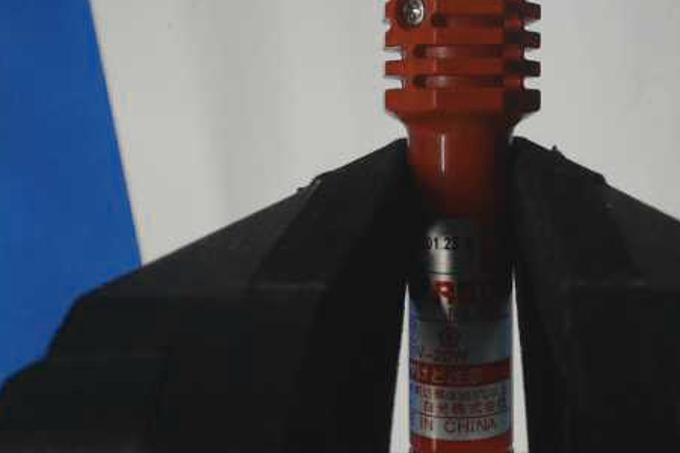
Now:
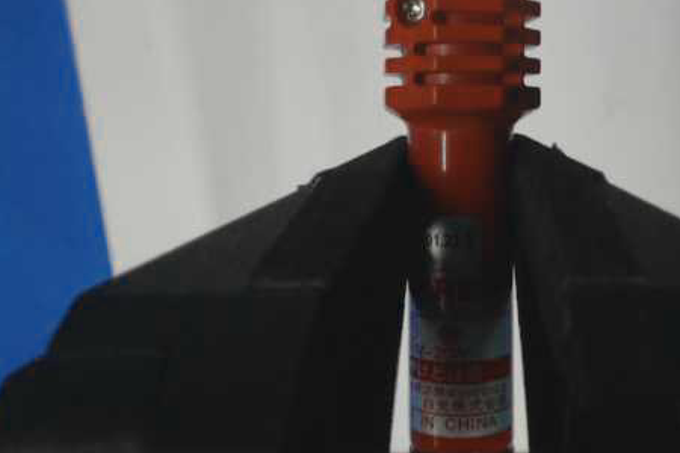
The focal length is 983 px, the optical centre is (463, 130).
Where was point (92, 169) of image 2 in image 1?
[118, 155]
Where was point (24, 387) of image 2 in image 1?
on the gripper
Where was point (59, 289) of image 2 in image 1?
[90, 273]
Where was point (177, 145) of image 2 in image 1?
[202, 130]
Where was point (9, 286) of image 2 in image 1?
[41, 271]
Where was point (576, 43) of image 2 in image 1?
[605, 19]
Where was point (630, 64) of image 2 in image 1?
[661, 40]
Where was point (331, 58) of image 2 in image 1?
[355, 39]
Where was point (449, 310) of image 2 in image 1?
moved
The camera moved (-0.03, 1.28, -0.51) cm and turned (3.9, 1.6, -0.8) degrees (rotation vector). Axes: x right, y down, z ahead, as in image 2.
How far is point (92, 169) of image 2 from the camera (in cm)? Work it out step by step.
Same point in image 1: (118, 155)
Lens distortion: small
Corrected for the turn = (118, 155) rotated by (-3.9, -1.6, 0.8) degrees = (85, 218)
Parallax in y = 218 - 169 = 49 px
Pixels from centre = 218 - 130 = 88 px
Depth = (focal length * move down - pixels from centre * move ahead) / parallax = (983 * 1.28 - 88 * (-0.51)) / 49 = (1258.24 - (-44.88)) / 49 = 1303.12 / 49 = 26.6 cm
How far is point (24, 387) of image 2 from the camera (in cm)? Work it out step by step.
Same point in image 1: it moves with the camera, so can't triangulate
Estimated depth ≈ 7.0 cm
